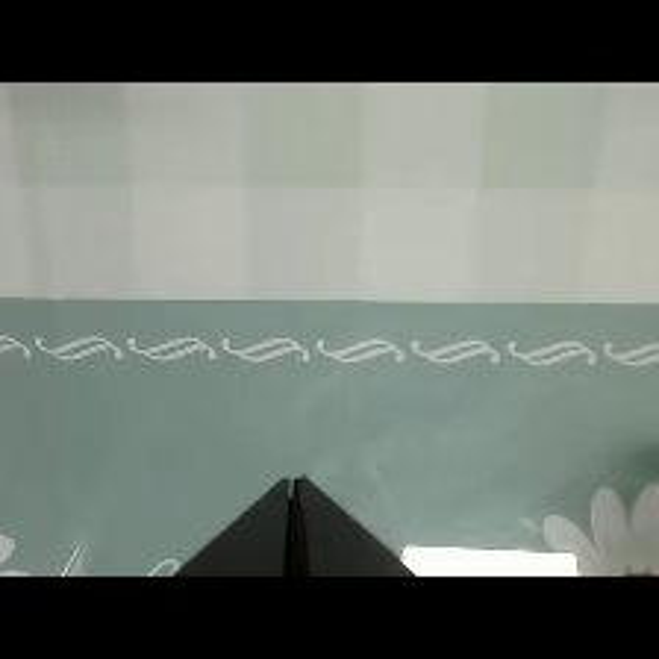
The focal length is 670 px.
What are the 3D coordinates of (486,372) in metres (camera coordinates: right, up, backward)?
(0.081, -0.002, -0.273)

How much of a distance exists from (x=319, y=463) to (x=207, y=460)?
1.88 inches

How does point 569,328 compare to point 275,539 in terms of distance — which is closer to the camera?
point 275,539

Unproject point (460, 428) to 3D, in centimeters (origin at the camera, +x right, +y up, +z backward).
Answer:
(7.2, -2.6, -28.0)

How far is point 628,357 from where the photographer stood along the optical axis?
267 millimetres

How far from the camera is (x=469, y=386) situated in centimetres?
27.5

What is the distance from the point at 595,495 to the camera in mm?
280

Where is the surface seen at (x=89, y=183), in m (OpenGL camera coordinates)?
(-0.074, 0.069, -0.255)

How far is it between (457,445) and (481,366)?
0.035m

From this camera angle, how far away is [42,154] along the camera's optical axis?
25.2 centimetres

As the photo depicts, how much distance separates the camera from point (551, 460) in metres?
0.278

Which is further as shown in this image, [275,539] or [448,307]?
[448,307]

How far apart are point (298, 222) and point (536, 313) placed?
0.100 metres

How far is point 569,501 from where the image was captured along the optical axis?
0.280 m

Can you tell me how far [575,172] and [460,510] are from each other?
14.3 cm

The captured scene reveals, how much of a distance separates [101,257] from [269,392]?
3.37 inches

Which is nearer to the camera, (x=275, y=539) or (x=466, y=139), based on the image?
(x=275, y=539)

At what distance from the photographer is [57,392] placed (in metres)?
0.280

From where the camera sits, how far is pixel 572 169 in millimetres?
249

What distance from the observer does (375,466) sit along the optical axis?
28.7 centimetres

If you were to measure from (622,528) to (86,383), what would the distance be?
230 millimetres
